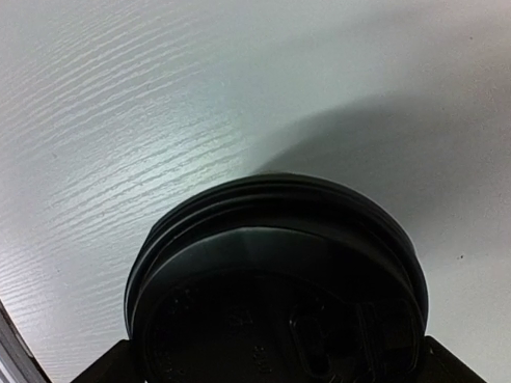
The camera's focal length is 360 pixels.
alignment offset from the tool axis to the black lid at pixel [277, 289]: 0 centimetres to the right, then 3 centimetres up.
